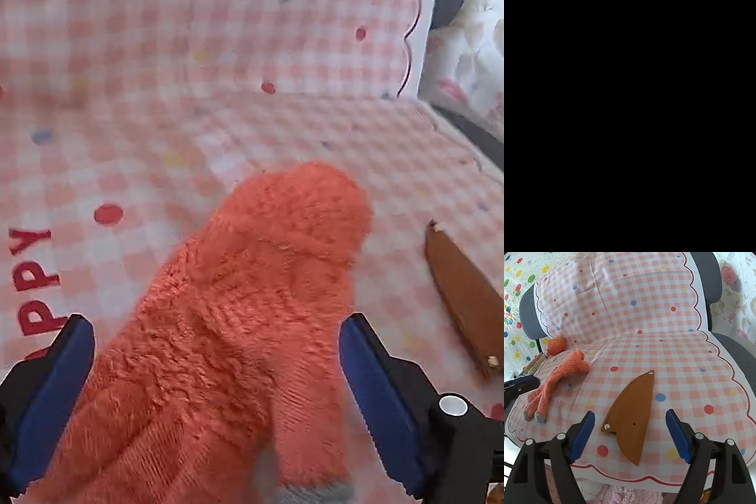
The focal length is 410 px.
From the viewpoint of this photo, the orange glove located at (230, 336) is fourteen centimetres away.
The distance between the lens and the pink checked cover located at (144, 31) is twenty-seven centimetres.
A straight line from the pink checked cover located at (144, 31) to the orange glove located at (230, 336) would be twenty-five centimetres long.
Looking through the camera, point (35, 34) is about twenty-three centimetres away.
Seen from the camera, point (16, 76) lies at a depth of twenty-five centimetres.
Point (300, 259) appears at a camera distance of sixteen centimetres.
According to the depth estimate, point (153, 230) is twenty centimetres from the camera.
